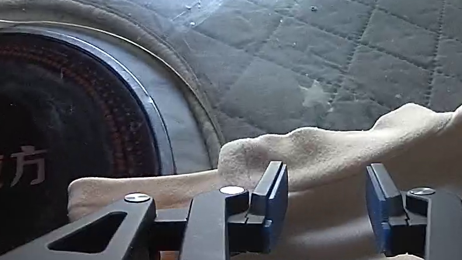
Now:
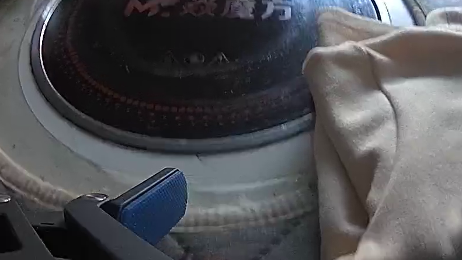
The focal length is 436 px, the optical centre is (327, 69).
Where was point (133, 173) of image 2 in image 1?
out of view
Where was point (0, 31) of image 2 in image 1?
out of view
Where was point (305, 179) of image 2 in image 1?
out of view
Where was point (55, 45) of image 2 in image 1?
out of view
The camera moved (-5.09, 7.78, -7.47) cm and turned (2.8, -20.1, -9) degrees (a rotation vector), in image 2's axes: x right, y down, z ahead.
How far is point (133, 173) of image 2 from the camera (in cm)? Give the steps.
In image 1: out of view, so can't triangulate
Depth by eye ≈ 17.4 cm
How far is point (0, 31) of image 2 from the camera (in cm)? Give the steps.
In image 1: out of view, so can't triangulate
Depth by eye ≈ 23.2 cm
